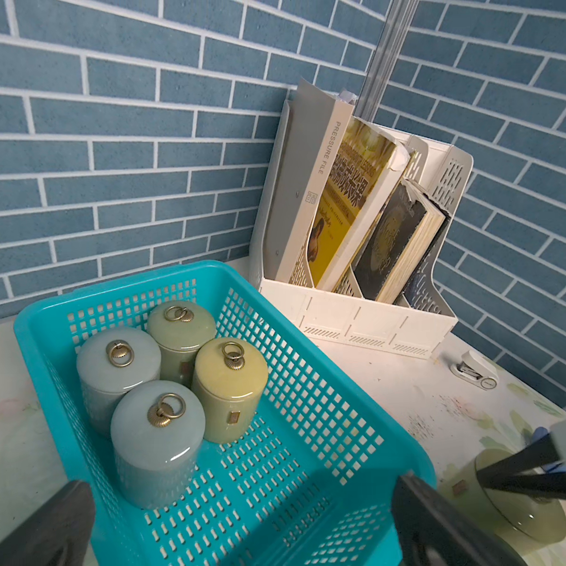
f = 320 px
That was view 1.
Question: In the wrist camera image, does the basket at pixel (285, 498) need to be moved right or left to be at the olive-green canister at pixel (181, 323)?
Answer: Left

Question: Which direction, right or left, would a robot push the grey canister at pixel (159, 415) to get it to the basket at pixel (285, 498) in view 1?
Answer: Right

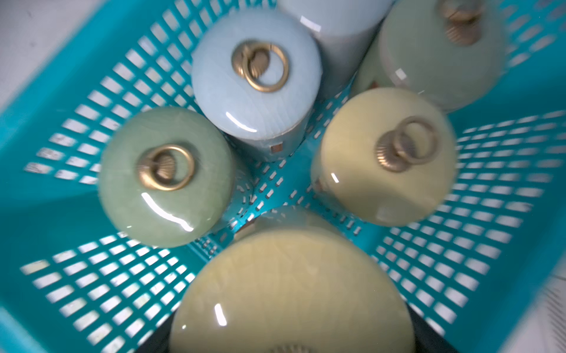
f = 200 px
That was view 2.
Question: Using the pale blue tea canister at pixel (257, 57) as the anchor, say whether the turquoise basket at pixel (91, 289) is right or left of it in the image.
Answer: Left

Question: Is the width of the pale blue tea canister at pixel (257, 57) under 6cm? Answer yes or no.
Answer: No

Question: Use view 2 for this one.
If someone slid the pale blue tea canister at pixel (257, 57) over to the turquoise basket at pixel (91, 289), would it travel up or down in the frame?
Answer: Down

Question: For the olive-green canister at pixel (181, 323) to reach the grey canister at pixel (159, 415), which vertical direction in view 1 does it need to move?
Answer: Down

